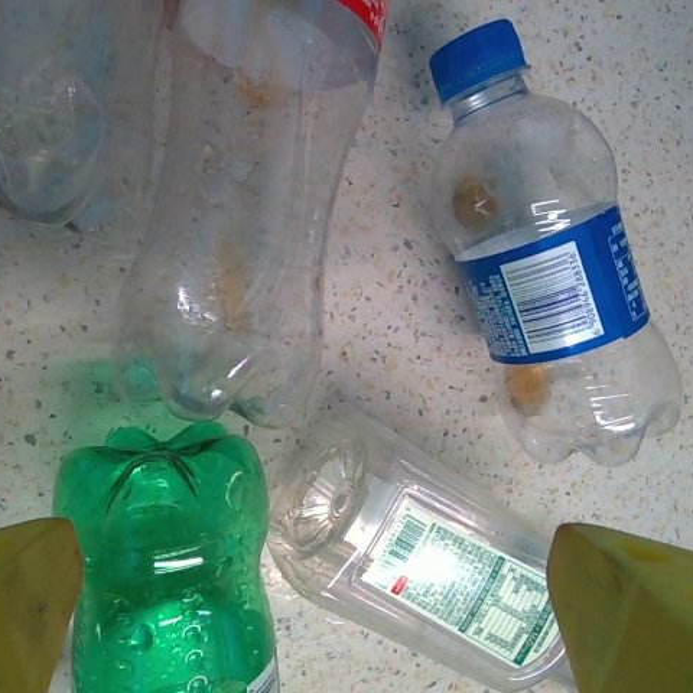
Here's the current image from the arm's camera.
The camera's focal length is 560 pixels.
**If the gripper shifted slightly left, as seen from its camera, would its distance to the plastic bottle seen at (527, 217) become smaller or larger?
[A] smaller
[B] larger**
B

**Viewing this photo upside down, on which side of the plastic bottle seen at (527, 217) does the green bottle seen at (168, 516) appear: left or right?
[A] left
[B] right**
B

